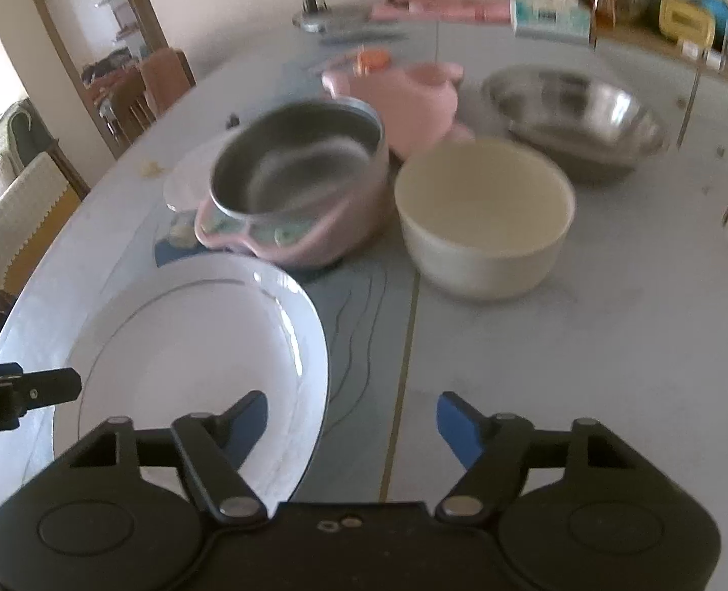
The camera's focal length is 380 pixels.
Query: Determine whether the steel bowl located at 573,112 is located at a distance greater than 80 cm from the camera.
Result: No.
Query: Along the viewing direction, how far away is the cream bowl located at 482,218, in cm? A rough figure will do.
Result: 26 cm from the camera.
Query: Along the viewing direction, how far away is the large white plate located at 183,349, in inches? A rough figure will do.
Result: Approximately 8 in.
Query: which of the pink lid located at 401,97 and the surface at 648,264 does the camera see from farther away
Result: The pink lid located at 401,97 is deeper.
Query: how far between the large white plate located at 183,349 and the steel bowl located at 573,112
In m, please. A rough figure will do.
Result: About 0.45 m.
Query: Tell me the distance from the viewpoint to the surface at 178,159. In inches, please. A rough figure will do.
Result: Roughly 17 in.
